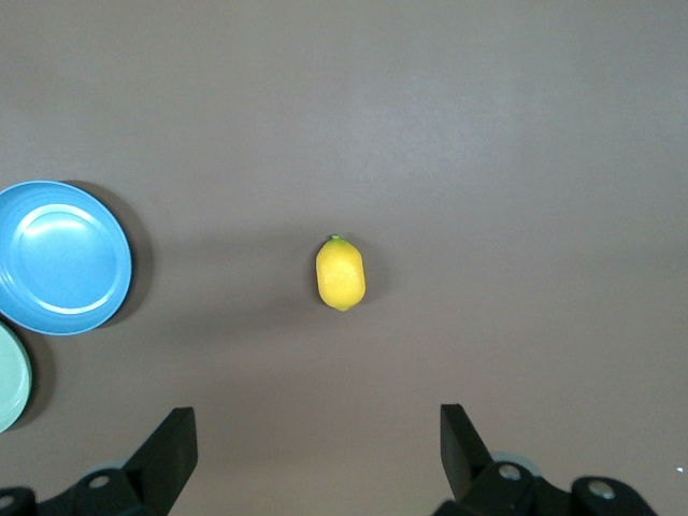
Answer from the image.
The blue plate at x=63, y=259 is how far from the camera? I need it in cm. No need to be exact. 53 cm.
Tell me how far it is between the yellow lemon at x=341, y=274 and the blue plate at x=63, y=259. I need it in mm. 362 mm.
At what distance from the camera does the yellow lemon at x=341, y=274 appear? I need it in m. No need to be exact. 0.48 m.
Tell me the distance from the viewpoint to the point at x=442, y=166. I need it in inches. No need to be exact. 20 in.
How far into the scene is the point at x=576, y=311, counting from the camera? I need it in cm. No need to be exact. 55 cm.
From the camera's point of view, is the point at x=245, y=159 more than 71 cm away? No.
